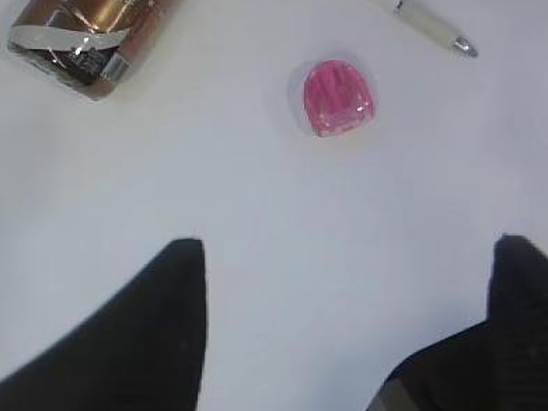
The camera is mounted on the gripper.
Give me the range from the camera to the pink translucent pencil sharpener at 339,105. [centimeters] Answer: It's 38.7 cm away.
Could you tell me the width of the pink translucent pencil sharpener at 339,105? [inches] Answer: I'd put it at 1.4 in.
